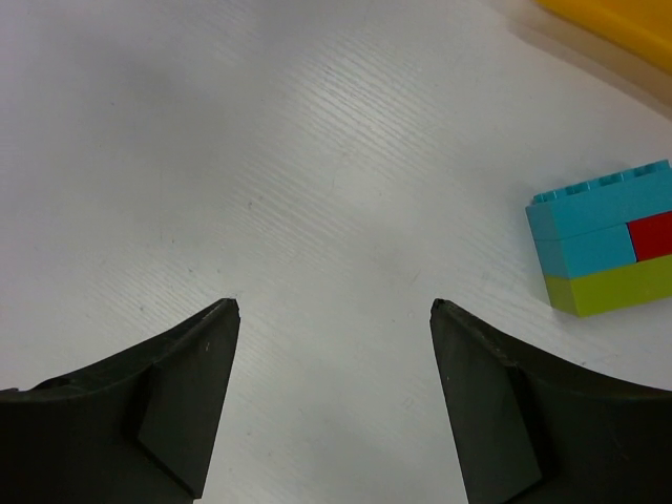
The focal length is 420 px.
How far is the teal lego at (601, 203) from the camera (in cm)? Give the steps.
Actual span ≈ 2.4 cm
Edges: (595, 178), (608, 227)
Apparent span = √((608 − 595)² + (227 − 178)²) = 51 px
Distance from the camera = focal length × actual span / apparent span = 420 × 2.4 / 51 = 19.8 cm
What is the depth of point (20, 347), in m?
0.259
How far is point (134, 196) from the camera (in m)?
0.248
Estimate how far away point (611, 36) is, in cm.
19.5
